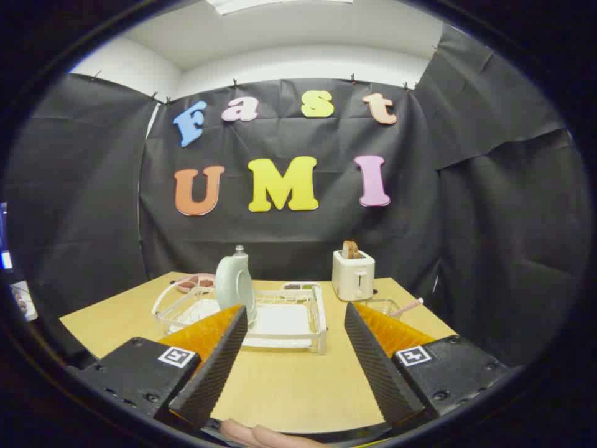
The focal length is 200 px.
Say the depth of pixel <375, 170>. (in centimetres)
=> around 98.8 cm
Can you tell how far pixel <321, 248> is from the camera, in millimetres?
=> around 989 mm
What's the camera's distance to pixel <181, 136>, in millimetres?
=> around 1006 mm
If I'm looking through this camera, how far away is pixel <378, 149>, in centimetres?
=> around 98.8 cm
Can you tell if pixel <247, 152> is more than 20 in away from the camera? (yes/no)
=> yes
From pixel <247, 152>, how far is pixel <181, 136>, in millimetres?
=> around 515 mm
